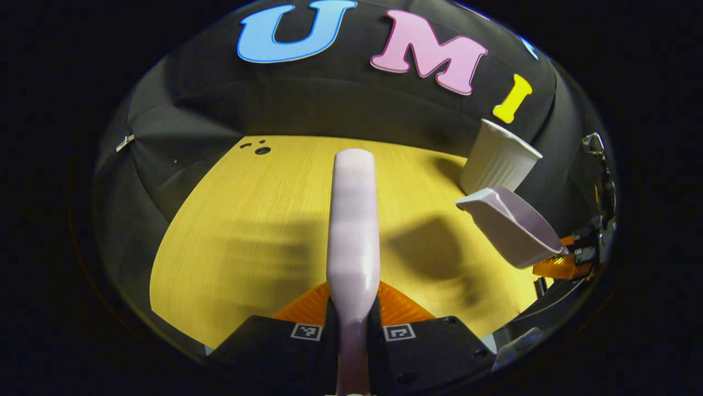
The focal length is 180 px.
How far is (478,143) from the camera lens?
1.247 feet

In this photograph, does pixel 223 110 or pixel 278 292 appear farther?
pixel 223 110

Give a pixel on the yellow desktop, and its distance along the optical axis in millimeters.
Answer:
[247, 231], 269 millimeters

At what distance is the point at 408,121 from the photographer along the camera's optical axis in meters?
0.515

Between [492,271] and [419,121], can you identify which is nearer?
[492,271]

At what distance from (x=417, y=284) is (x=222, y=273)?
1.026 feet

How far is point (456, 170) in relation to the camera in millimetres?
539

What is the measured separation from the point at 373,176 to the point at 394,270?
0.642 ft

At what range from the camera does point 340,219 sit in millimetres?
119

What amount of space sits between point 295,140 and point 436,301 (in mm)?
625

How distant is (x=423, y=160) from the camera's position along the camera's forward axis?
548 mm

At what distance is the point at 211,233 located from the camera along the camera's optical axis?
247 millimetres

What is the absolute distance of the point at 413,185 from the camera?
1.423ft

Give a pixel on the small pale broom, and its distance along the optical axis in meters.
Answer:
(354, 220), 0.119 meters

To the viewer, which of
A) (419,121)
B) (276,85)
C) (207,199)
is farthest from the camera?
(419,121)

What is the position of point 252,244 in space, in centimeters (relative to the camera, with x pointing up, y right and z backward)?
(-8.1, -16.5, -25.1)

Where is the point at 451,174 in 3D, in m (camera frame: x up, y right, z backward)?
(0.101, 0.333, -0.511)

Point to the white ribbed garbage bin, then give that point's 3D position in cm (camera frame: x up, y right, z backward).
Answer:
(497, 159), at (11.9, 36.8, -31.8)

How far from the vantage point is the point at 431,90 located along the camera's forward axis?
0.407m

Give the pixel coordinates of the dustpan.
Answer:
(511, 225)

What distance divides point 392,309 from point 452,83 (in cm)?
64.8
